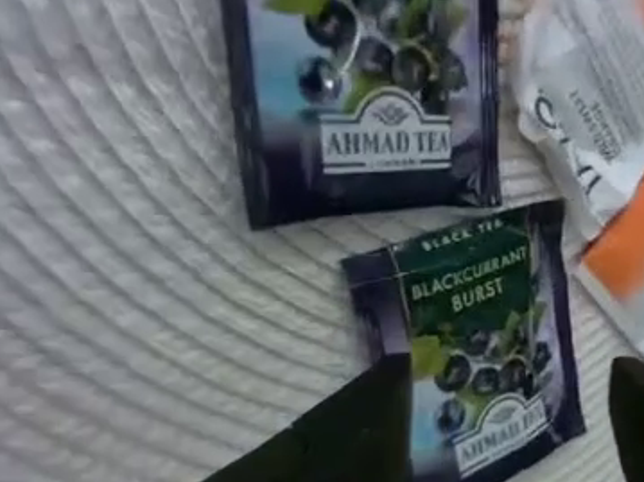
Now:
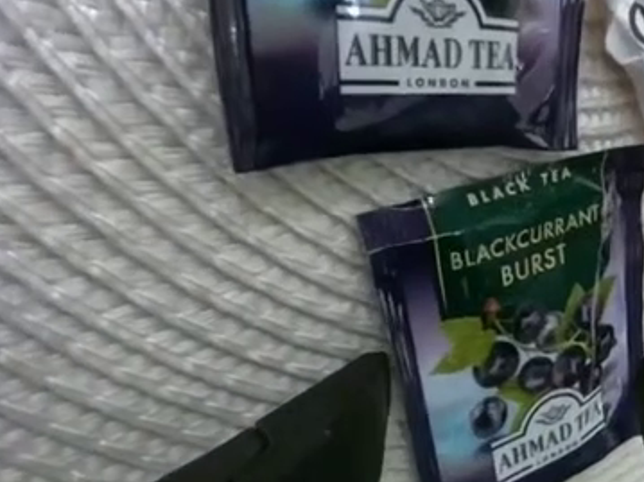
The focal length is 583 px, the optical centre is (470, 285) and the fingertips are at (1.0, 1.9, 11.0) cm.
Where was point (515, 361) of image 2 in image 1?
[468, 370]
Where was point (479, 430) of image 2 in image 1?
[443, 428]
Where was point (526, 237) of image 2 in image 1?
[470, 273]
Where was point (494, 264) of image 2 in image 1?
[446, 294]
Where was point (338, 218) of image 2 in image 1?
[323, 263]
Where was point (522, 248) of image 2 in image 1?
[468, 281]
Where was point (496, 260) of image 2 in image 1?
[447, 291]
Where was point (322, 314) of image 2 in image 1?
[312, 336]
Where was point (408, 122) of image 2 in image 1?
[372, 192]
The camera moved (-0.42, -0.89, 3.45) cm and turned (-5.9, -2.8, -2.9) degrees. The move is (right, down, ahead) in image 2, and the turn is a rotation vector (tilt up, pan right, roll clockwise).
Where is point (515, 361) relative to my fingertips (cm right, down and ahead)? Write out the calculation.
Match in image 1: (468, 370)
Lens distortion: small
Corrected for the turn = (468, 370) rotated by (5.9, 2.8, 2.9) degrees = (494, 310)
Shift in y = 310 - 361 = -51 px
Pixels from centre = 310 - 285 = 25 px
Depth = (focal length * move down - pixels from centre * move ahead) / shift = (583 * (-0.89) - 25 * 3.45) / (-51) = (-518.87 - 86.25) / (-51) = -605.12 / (-51) = 11.9 cm
Right of the camera = (x - centre x) * depth / focal length = (515 - 470) * 11.9 / 583 = 0.9 cm
Down from the camera = (y - centre y) * depth / focal length = (361 - 285) * 11.9 / 583 = 1.6 cm
Offset = (right, down, depth) - fingertips = (0.9, 1.6, 11.9) - (1.0, 1.9, 11.0) = (-0.1, -0.3, 0.9) cm
Between the fingers? maybe
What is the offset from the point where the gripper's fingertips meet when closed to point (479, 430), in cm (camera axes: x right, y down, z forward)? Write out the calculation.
Match in image 1: (443, 428)
Lens distortion: small
Corrected for the turn = (443, 428) rotated by (5.9, 2.8, 2.9) degrees = (466, 365)
Shift in y = 365 - 430 = -65 px
Pixels from centre = 365 - 285 = 80 px
Depth = (focal length * move down - pixels from centre * move ahead) / shift = (583 * (-0.89) - 80 * 3.45) / (-65) = (-518.87 - 276) / (-65) = -794.87 / (-65) = 12.2 cm
Right of the camera = (x - centre x) * depth / focal length = (479 - 470) * 12.2 / 583 = 0.2 cm
Down from the camera = (y - centre y) * depth / focal length = (430 - 285) * 12.2 / 583 = 3.0 cm
Offset = (right, down, depth) - fingertips = (0.2, 3.0, 12.2) - (1.0, 1.9, 11.0) = (-0.8, 1.1, 1.2) cm
Between the fingers? maybe
